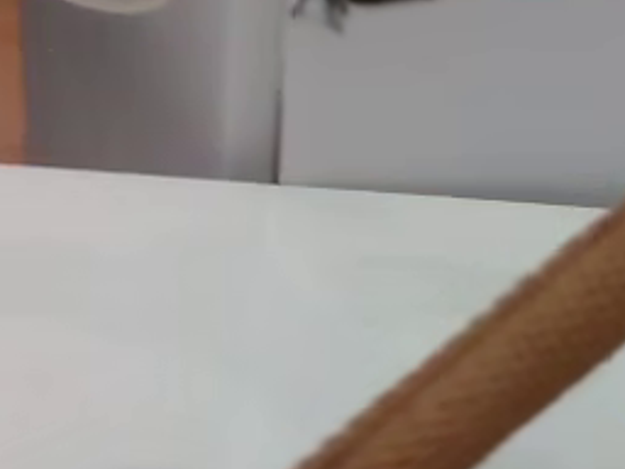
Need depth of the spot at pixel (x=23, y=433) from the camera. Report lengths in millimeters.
551 millimeters
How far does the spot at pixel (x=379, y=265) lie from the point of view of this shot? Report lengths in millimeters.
711 millimeters
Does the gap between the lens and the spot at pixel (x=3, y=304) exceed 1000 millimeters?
nope
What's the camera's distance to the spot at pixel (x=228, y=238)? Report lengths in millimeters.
726 millimeters
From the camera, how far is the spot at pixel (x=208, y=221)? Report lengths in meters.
0.743 meters
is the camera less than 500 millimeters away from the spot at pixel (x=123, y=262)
nope
